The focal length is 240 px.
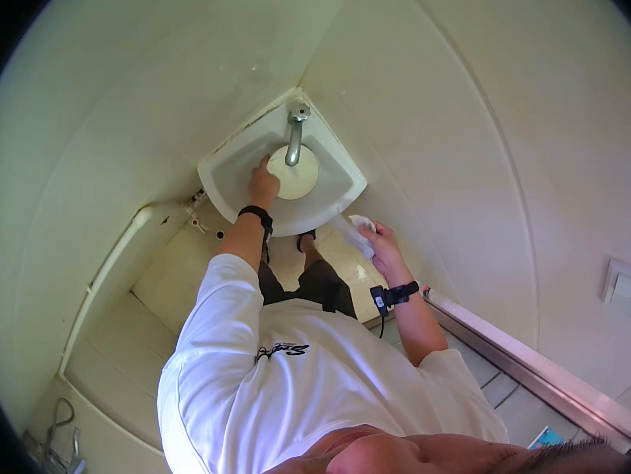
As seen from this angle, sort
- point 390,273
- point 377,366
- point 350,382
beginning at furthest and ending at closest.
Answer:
1. point 390,273
2. point 377,366
3. point 350,382

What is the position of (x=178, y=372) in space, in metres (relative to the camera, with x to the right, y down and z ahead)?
(-0.140, 0.134, 0.187)

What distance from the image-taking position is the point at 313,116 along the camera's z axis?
550mm

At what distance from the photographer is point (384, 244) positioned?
50.6 centimetres

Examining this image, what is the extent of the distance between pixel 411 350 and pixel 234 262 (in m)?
0.378

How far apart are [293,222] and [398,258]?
0.282m

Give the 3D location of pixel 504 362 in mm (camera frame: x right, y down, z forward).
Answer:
(884, 594, 764)

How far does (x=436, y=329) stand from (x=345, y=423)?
31.7 cm

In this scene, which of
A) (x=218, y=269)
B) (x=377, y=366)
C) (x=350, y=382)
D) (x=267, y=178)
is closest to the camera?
(x=350, y=382)

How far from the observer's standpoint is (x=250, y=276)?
366 millimetres

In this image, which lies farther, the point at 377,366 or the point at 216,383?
the point at 377,366

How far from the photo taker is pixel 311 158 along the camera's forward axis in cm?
62.9

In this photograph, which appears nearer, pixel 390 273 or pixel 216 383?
pixel 216 383

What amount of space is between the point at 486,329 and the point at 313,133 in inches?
50.58

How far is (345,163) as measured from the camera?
607mm

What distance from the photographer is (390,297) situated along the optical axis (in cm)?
49.1

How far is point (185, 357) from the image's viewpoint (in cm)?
20.2

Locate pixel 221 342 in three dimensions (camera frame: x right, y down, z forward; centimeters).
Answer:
(-10.5, 11.5, 23.5)

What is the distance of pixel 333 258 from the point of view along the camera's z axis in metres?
1.348

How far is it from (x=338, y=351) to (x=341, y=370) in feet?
0.138

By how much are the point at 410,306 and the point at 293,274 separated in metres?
0.927

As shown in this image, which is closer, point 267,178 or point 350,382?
point 350,382

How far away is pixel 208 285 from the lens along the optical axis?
31.1cm
